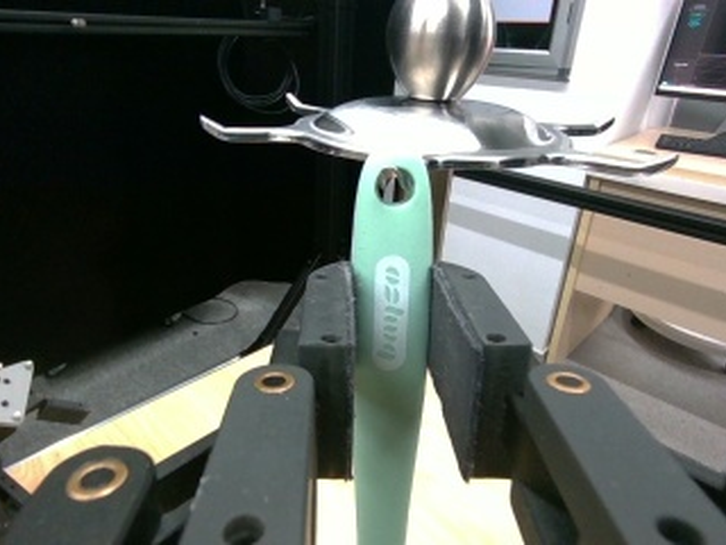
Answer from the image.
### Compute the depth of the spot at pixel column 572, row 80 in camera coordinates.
roughly 1.325 m

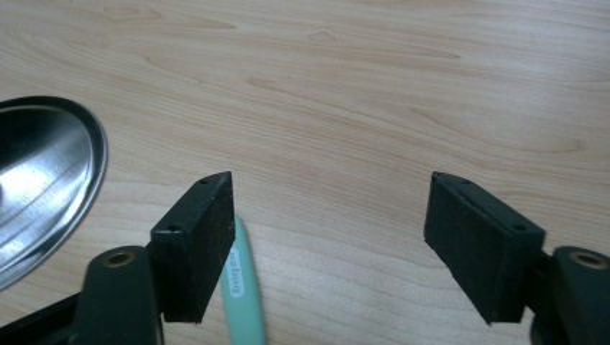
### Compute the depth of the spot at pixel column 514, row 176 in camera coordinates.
roughly 0.176 m

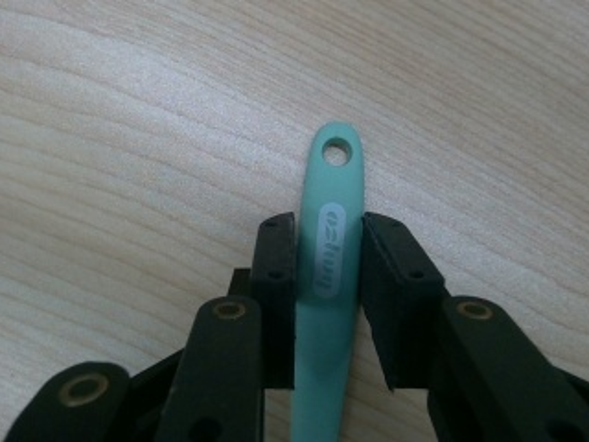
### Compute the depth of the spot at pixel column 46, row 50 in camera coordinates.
roughly 0.117 m

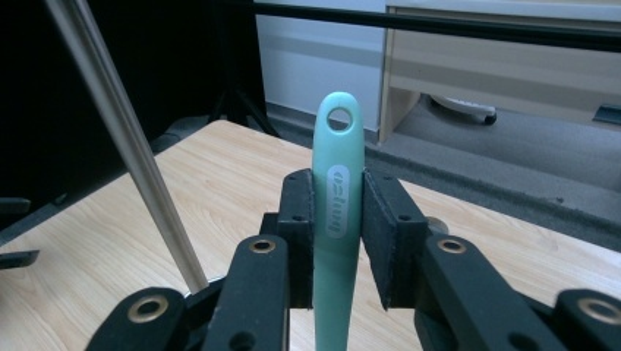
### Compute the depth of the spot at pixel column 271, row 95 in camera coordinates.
roughly 1.981 m

